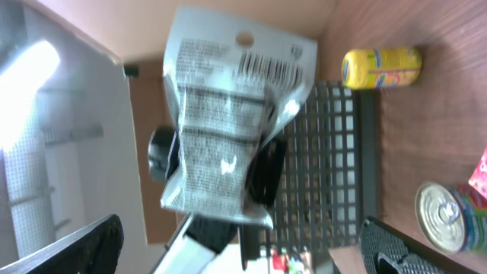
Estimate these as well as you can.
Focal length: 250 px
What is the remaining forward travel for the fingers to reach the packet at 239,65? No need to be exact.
Around 53 millimetres
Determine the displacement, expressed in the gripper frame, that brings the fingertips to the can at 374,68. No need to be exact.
Right 182 millimetres / up 16 millimetres / forward 276 millimetres
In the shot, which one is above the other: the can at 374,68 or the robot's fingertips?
The can at 374,68
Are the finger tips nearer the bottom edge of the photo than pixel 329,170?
Yes
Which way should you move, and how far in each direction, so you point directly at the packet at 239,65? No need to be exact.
Left 1 millimetre / up 52 millimetres
